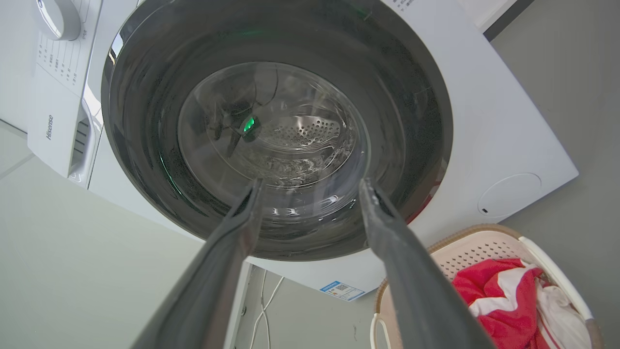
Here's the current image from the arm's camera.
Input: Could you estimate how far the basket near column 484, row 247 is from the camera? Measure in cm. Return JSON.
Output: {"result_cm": 41.2}
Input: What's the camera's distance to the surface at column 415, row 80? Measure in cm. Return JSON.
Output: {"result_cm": 26.3}
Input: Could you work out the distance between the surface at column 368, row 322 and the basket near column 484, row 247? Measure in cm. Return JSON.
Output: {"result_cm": 39.7}
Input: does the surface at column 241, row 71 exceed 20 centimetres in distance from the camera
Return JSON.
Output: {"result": true}
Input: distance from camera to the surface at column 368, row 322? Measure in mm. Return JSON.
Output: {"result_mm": 649}
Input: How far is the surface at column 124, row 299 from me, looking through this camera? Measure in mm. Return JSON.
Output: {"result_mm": 1039}
